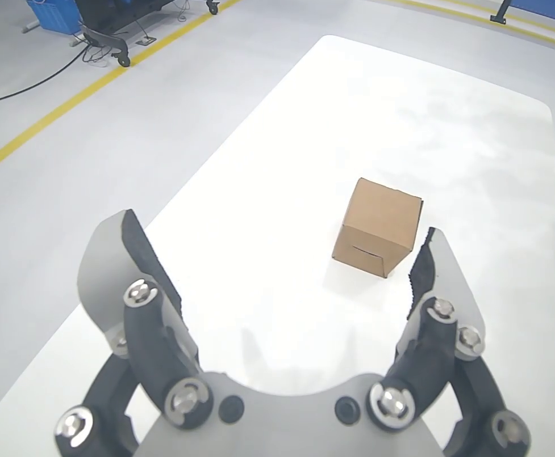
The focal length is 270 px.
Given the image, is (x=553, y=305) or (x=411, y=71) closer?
(x=553, y=305)

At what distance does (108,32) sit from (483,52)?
2.729 meters

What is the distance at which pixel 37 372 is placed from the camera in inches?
11.58

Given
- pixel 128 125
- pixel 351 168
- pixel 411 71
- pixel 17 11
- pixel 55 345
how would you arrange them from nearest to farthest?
1. pixel 55 345
2. pixel 351 168
3. pixel 411 71
4. pixel 128 125
5. pixel 17 11

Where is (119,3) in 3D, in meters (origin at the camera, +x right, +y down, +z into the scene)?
(-1.167, -1.646, 1.877)

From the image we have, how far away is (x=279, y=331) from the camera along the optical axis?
1.050ft

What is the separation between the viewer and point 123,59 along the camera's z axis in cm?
174.3

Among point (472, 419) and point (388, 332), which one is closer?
point (472, 419)

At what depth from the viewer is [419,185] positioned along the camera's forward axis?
1.445 feet

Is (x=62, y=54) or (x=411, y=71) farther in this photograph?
(x=62, y=54)

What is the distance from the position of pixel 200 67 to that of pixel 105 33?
2.343 feet

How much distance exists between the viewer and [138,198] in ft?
3.973

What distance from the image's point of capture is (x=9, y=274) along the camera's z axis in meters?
1.035

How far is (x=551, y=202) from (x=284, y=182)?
46.8 cm

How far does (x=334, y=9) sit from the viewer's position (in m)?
2.230

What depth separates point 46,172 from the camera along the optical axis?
130.9 cm

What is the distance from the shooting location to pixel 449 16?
2.183 meters

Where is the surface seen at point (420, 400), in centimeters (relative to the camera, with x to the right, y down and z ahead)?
(3.4, 4.2, 6.3)

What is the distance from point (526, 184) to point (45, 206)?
65.27 inches

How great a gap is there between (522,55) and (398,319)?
8.940ft

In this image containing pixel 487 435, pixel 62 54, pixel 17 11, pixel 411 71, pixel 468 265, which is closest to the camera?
pixel 487 435

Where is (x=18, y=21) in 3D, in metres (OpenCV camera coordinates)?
(-2.441, -1.932, 2.330)

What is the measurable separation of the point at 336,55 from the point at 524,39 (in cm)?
262.2
